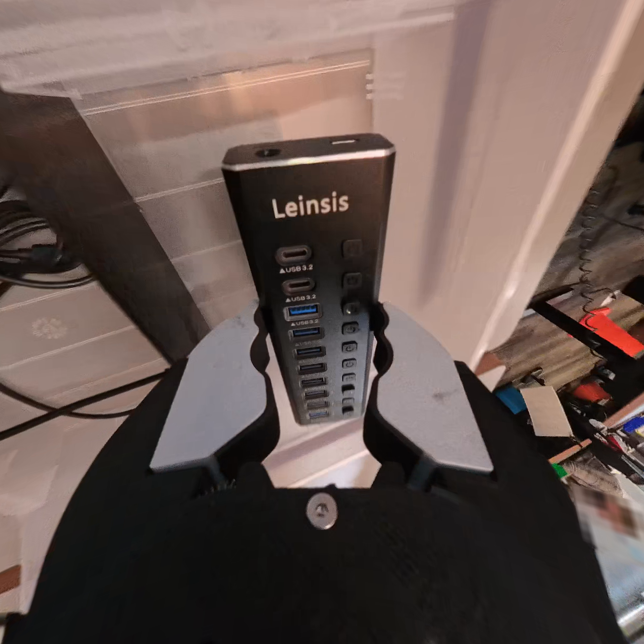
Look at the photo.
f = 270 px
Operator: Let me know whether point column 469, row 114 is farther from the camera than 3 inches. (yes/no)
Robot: yes
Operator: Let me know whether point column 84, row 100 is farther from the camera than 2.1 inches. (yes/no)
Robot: yes
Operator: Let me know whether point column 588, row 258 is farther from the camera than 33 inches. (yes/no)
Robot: yes
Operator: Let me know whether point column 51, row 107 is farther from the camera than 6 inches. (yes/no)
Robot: no
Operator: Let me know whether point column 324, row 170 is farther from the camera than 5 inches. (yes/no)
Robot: no
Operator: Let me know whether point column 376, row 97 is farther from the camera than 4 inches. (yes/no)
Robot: yes
